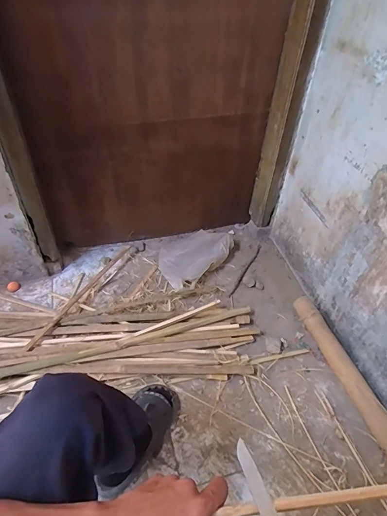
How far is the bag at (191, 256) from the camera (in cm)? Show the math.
Edge pixels: (158, 269), (233, 241)
Physical size ≈ 31.6 cm
Apparent size = sqrt((233 - 158)^2 + (269 - 241)^2) = 80 px
Focal length ≈ 350 px
Distance from the camera = focal length * physical size / apparent size = 350 * 31.6 / 80 = 138.2 cm
